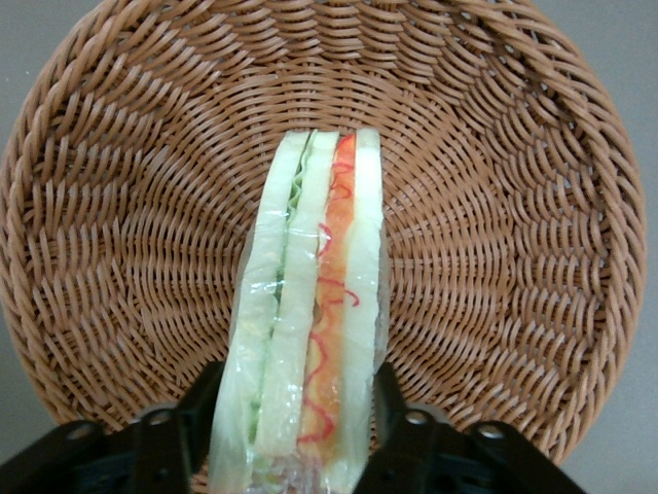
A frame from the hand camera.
Is the reddish-brown wicker basket at pixel (x=494, y=206) on the right-hand or left-hand side of the sandwich at pixel (x=308, y=309) in this picture? Answer: right
Which vertical direction in the frame moves the gripper away from the sandwich at pixel (x=308, y=309)? Answer: down
To get the sandwich at pixel (x=308, y=309) onto the reddish-brown wicker basket at pixel (x=494, y=206), is the required image direction down or up? Answer: up
depth check: moving the reddish-brown wicker basket at pixel (x=494, y=206) to the sandwich at pixel (x=308, y=309), does it go closer to the camera or farther from it? Answer: closer
